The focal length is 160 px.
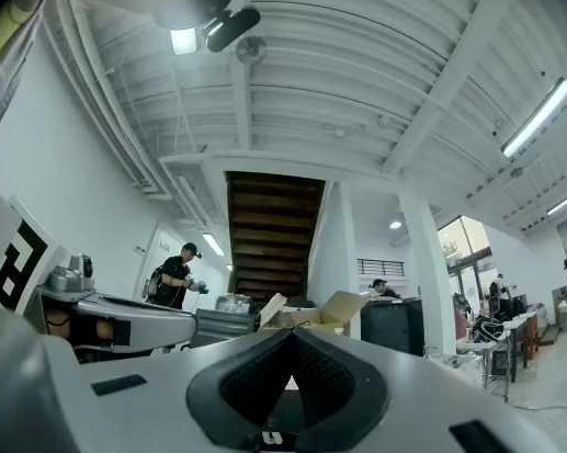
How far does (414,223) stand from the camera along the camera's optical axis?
159.3cm

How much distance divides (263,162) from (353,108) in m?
1.06

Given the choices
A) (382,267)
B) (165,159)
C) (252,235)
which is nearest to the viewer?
(165,159)

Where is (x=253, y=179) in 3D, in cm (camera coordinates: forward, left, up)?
(209.2, 37.7, 60.4)

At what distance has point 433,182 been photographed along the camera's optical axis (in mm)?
1856

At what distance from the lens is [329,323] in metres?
1.19

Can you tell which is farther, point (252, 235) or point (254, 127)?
point (252, 235)

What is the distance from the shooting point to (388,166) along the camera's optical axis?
1.74 meters

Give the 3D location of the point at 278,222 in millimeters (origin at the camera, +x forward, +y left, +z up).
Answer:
(2322, 77, 63)

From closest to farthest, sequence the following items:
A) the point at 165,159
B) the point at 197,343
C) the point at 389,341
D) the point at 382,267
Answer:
the point at 197,343 < the point at 389,341 < the point at 165,159 < the point at 382,267

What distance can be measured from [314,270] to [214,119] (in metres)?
2.51

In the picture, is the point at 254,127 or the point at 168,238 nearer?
the point at 254,127

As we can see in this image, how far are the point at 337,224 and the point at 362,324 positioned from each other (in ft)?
3.62

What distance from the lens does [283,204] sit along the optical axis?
2.21 m

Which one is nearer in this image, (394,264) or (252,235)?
(252,235)

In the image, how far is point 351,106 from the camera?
1360 millimetres

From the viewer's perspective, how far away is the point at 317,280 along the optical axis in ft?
7.79

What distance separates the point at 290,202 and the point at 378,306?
163.5 cm

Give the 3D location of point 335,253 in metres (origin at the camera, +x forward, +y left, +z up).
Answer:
(1.775, -0.577, -0.301)

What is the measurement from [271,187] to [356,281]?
1501mm

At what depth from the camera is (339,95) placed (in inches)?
50.69

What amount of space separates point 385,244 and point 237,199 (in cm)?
727.2

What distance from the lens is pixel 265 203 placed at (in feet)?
7.21
